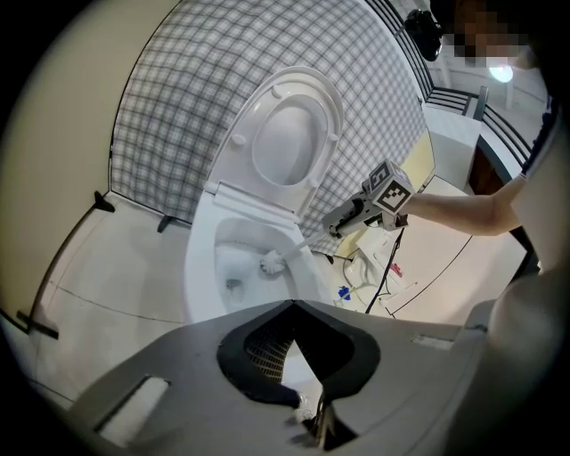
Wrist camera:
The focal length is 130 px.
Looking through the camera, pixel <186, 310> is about 13.8 cm away.
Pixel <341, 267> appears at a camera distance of 142.7 cm.
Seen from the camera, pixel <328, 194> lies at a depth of 90.4 cm.
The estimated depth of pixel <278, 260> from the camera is 49.3 cm.
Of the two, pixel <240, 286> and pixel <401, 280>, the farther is pixel <401, 280>.
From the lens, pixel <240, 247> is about 46.6 cm away.
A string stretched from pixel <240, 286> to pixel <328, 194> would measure 78.2 cm.
